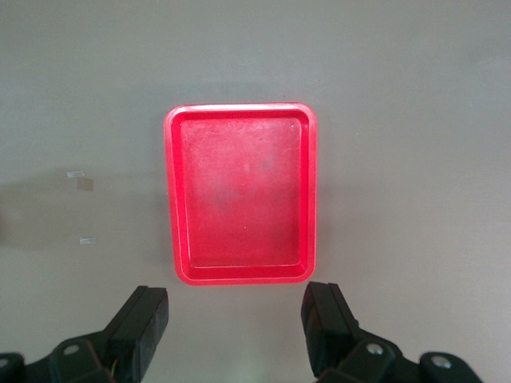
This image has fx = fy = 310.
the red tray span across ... 26.2cm
